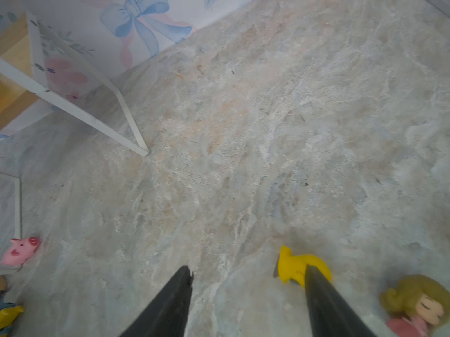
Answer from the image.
gripper to the pink pig: go left or go right?
Answer: left
What distance is the pink pig from the camera at, in cm?
Answer: approximately 31.2 centimeters
